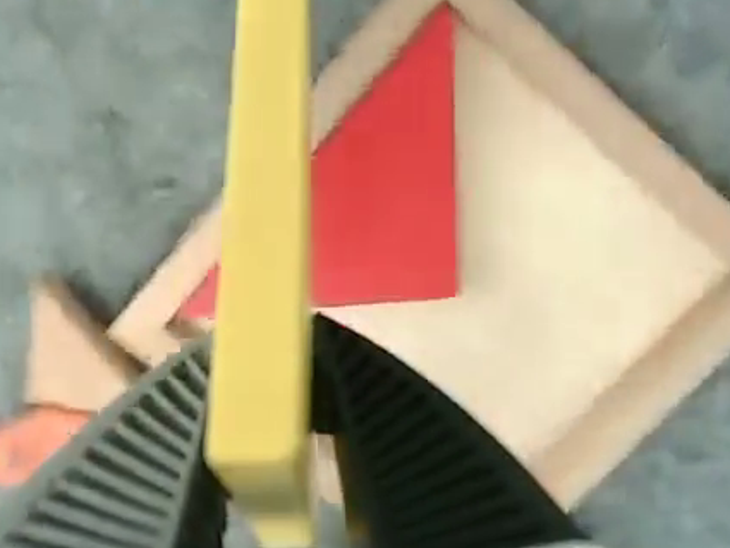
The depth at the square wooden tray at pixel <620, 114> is 184 mm.
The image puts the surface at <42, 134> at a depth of 190 mm.
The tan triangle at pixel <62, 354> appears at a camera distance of 192 mm.
